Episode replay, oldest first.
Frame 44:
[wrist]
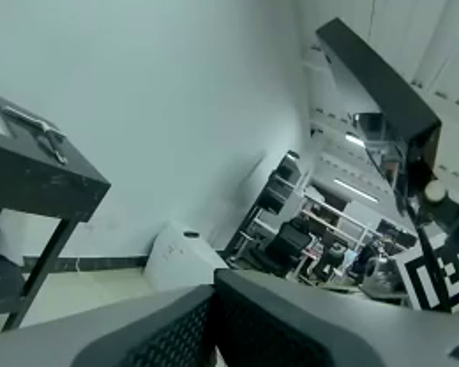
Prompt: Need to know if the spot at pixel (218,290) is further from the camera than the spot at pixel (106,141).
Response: nope

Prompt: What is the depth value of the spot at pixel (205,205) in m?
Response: About 2.48 m from the camera.

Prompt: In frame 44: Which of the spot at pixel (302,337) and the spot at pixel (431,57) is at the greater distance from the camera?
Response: The spot at pixel (431,57), by depth.

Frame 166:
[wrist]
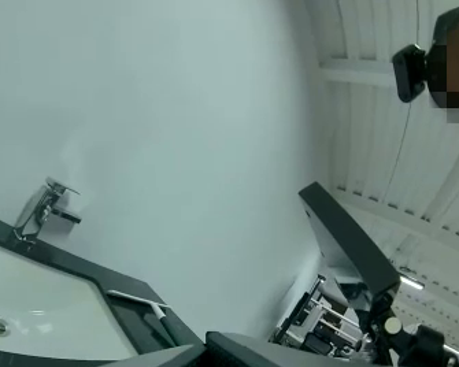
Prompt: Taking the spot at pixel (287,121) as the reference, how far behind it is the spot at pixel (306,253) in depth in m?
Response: 1.26 m, approximately.

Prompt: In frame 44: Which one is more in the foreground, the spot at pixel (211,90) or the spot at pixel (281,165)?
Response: The spot at pixel (211,90) is the nearer one.

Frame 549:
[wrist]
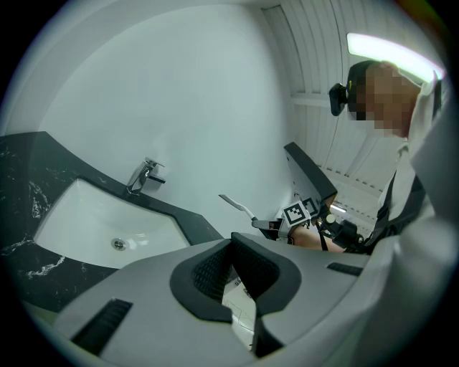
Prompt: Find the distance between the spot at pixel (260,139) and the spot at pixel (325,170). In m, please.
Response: About 2.25 m, straight-line.

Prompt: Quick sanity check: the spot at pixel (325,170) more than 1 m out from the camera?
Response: yep

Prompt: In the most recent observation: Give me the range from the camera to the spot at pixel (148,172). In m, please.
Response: The depth is 0.39 m.

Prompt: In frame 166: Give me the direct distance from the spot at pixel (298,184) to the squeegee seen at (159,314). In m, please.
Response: That's roughly 1.49 m.

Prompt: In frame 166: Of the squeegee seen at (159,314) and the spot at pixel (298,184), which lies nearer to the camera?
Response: It's the squeegee seen at (159,314).

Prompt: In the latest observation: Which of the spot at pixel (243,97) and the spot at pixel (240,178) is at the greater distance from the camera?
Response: the spot at pixel (240,178)

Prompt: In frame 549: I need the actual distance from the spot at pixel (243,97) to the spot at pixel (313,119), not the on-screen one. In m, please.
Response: 1.54 m or so.

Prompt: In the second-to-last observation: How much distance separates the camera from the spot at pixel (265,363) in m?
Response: Somewhere near 0.06 m.

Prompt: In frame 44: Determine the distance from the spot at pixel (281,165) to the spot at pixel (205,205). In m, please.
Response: About 0.99 m.

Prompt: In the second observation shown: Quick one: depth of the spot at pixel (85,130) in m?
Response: That's 0.49 m.

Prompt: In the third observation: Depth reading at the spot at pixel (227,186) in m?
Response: The depth is 0.88 m.

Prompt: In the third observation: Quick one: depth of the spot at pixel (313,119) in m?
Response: The spot at pixel (313,119) sits about 1.40 m away.

